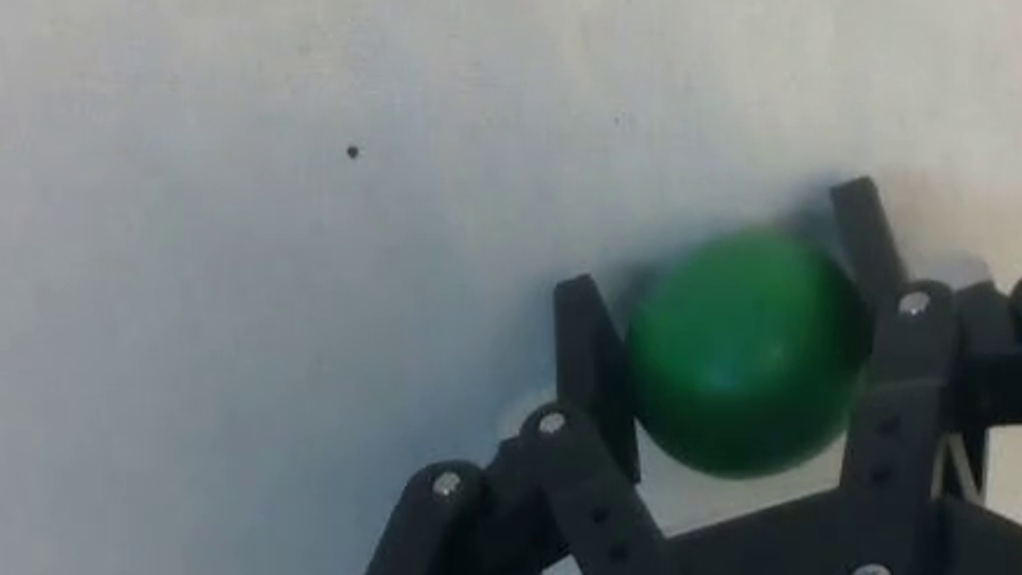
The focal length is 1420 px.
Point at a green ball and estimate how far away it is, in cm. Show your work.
Position in the image: (744, 351)
Edge pixels: (718, 238), (782, 470)
Size in the image = √((782 - 718)² + (470 - 238)²) = 241 px
Physical size ≈ 4.3 cm
Depth = focal length · physical size / size in the image = 1420 · 4.3 / 241 = 25.3 cm
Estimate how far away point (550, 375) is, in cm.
28.1
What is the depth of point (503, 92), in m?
0.245
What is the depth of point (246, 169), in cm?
25.6
